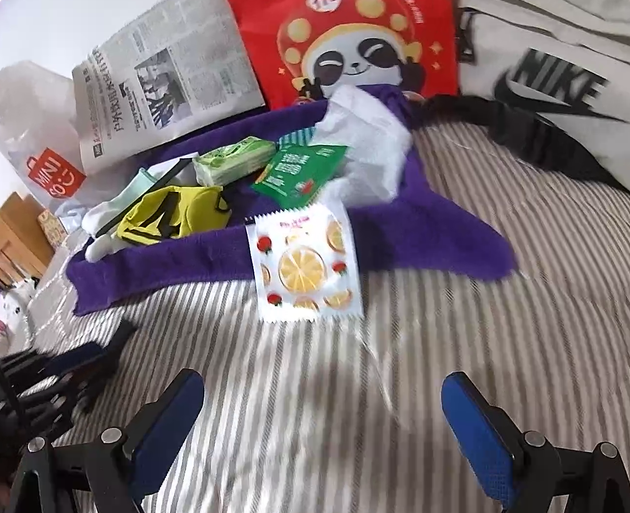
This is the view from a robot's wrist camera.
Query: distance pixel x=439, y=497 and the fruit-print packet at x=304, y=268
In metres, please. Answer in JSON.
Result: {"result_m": 0.133}
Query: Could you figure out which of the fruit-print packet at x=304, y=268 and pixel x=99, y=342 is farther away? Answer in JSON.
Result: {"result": "pixel x=99, y=342"}
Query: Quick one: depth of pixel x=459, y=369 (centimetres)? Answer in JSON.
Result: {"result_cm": 12.5}
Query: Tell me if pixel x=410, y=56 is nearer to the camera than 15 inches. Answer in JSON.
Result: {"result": true}
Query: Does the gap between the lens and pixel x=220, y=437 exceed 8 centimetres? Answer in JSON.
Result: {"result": true}
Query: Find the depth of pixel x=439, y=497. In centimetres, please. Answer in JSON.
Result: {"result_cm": 8.8}
